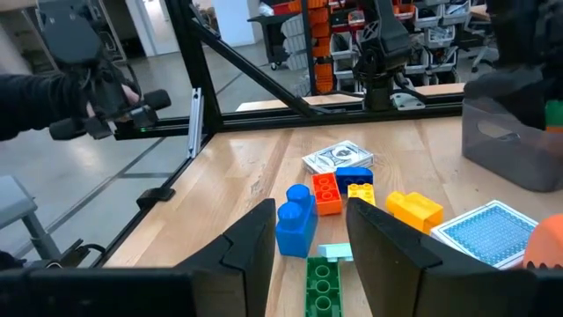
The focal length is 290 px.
How far is the yellow brick at (411,207) from my fingertips?

239 mm

Estimate the distance from the camera to the green brick at (323,294).

248 mm

How far must the arm move sideways so the gripper is aligned with the green brick at (323,294)?

Right: 24 mm

Is the small blue brick at (350,175) located on the left relative to the gripper in this image? Reply YES or NO.

NO

From what the wrist cam shows, up or down to be dead-on the green brick at (323,294)?

Down

